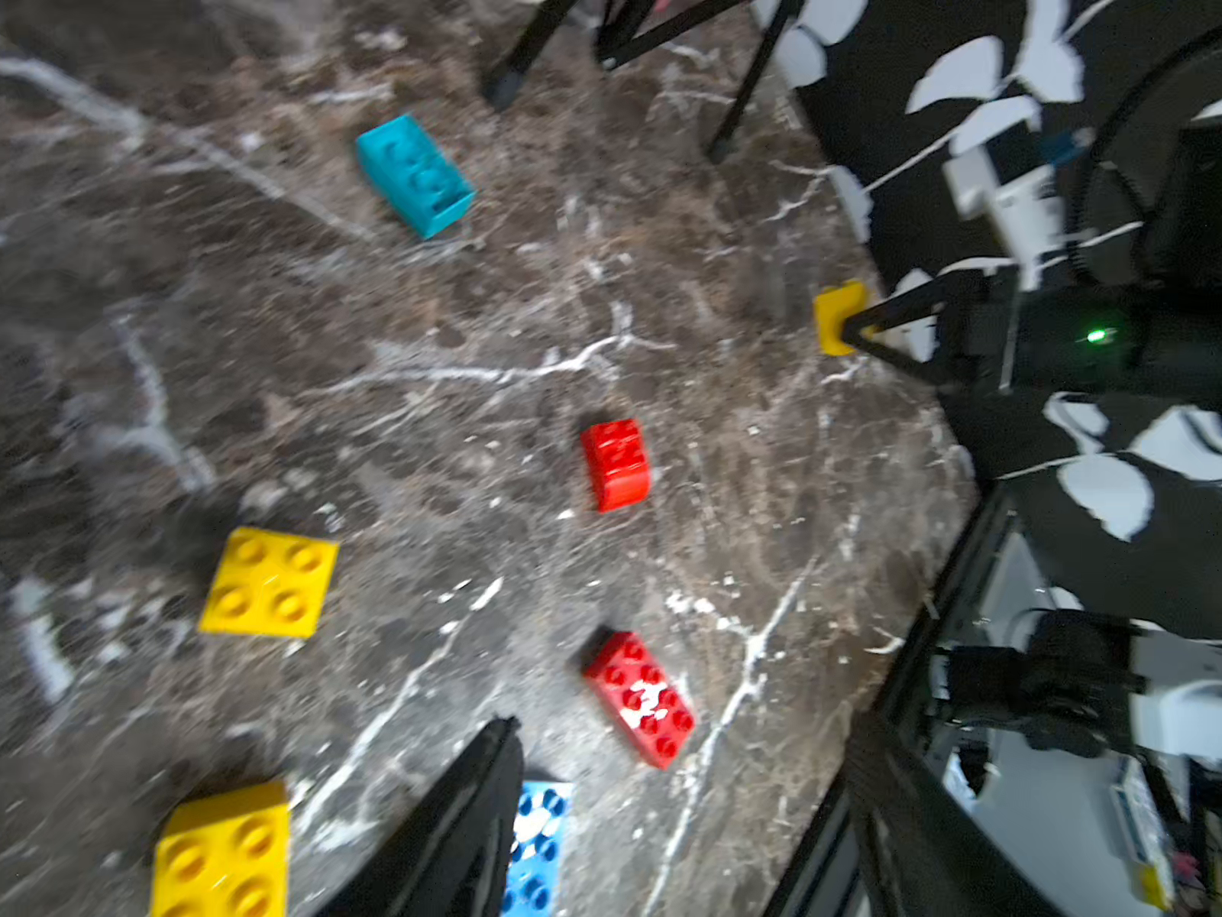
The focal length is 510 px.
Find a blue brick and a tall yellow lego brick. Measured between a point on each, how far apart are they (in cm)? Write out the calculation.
Blue brick: at (422, 186), depth ≈ 26.9 cm
Tall yellow lego brick: at (274, 571), depth ≈ 18.2 cm
Gap across the image ≈ 16.9 cm
Depth gap = 26.9 − 18.2 = 8.7 cm
Total distance = √(gap across the image² + depth gap²) = √(16.9² + 8.7²) = 19.0 cm
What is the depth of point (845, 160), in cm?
66.4
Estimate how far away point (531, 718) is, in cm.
25.9
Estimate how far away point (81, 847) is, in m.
0.166
